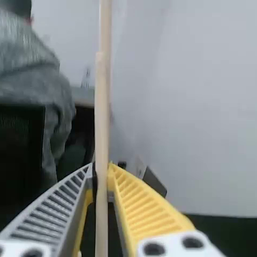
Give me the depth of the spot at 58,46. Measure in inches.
63.2 in

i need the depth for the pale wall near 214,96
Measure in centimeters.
98.2 cm

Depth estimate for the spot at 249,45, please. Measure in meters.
0.859 m

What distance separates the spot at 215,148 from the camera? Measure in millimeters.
956 mm

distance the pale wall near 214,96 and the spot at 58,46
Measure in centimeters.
110.2 cm

